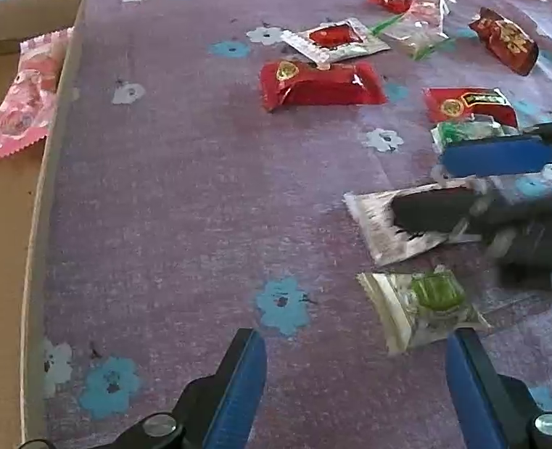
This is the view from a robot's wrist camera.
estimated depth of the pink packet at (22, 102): 19.4 cm
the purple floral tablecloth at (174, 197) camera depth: 19.1 cm
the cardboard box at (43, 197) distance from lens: 14.6 cm
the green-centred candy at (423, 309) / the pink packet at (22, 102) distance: 20.8 cm
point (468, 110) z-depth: 23.8 cm
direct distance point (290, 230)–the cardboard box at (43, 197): 10.0 cm
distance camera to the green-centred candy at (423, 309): 15.5 cm
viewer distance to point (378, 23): 30.9 cm
